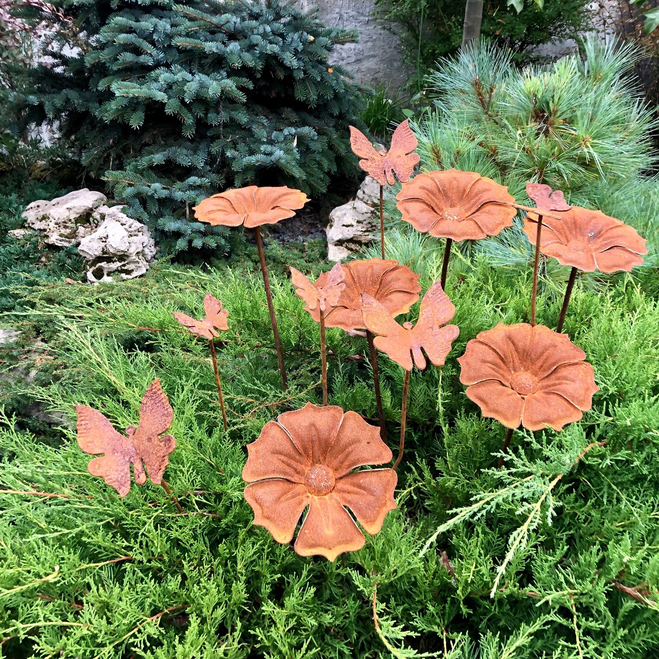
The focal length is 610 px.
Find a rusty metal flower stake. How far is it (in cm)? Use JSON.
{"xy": [253, 217], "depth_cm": 67.7}
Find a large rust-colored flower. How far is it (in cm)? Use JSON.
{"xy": [319, 479], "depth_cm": 56.9}
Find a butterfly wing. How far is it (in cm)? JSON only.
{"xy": [151, 433], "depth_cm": 53.3}
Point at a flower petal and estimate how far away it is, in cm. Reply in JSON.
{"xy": [328, 530], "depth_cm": 52.1}
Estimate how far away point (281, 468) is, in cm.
56.5
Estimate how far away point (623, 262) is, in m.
0.649
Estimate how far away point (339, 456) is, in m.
0.587
